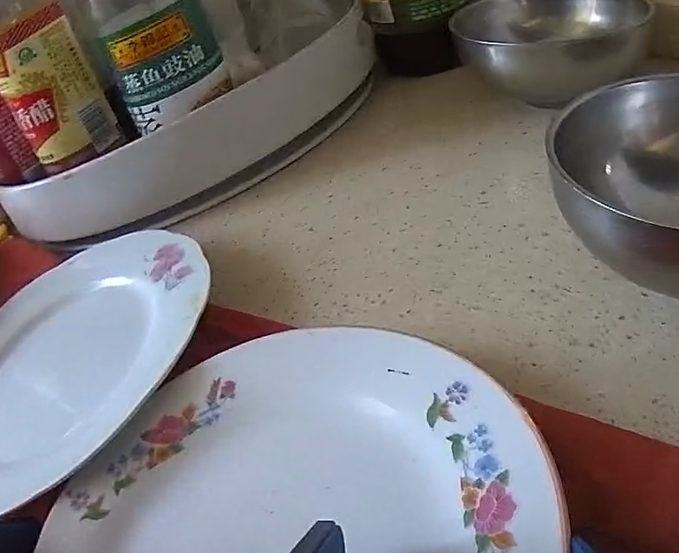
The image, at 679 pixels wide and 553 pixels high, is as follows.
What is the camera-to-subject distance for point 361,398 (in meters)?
0.22

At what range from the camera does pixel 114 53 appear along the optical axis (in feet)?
1.10

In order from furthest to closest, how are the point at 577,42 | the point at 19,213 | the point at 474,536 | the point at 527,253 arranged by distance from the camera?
the point at 19,213 > the point at 577,42 > the point at 527,253 > the point at 474,536

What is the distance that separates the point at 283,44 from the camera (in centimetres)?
40.4

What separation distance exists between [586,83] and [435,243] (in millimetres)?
138

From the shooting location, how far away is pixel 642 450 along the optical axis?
6.75 inches

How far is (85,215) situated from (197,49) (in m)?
0.12

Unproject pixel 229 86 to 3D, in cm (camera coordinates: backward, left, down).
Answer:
(-37.4, 6.8, -11.4)

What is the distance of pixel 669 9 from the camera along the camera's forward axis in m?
0.35

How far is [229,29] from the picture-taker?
0.39 meters

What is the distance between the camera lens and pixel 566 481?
0.17 m

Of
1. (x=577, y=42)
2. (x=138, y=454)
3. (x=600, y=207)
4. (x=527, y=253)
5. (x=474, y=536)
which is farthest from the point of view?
(x=577, y=42)

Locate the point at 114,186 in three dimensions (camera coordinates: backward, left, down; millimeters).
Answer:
(-366, 133, -56)

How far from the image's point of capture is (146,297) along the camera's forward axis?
0.31m

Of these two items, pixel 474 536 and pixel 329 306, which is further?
pixel 329 306

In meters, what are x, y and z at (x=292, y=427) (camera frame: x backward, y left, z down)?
(-0.219, 0.017, 0.051)

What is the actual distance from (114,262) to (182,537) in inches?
7.50

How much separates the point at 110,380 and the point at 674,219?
0.808ft

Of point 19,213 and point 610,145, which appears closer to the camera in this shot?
point 610,145

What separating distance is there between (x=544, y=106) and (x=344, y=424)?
24.4 cm

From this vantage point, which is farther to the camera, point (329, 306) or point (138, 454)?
point (329, 306)

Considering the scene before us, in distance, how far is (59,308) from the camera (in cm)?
34.7

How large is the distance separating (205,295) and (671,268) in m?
0.19
